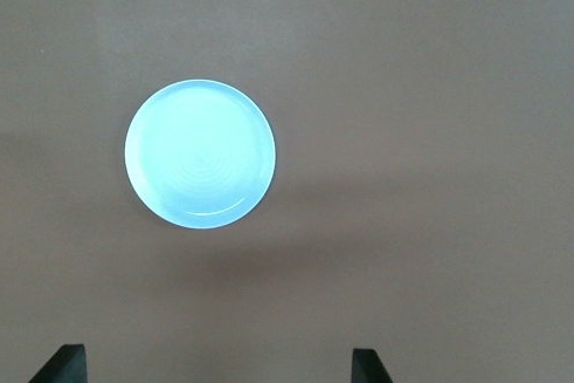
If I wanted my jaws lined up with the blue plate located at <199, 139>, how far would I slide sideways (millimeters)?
Left: 53 millimeters.
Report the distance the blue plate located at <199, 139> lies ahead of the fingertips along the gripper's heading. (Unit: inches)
Approx. 16.4 inches.
